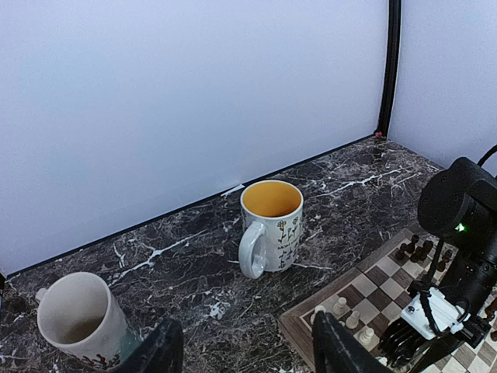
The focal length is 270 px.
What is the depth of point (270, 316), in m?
0.34
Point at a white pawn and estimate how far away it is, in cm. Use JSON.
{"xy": [352, 320], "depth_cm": 28.2}
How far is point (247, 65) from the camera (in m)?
0.49
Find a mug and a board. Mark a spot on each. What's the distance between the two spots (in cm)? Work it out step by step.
Mug: at (272, 202), depth ~ 40.7 cm
Board: at (373, 287), depth ~ 33.0 cm
Difference in the image plane ~ 18.6 cm
Depth difference = 40.7 - 33.0 = 7.7 cm
Distance = sqrt(difference in the image plane**2 + depth difference**2) = sqrt(18.6**2 + 7.7**2) = 20.1 cm
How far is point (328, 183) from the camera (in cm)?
58.8
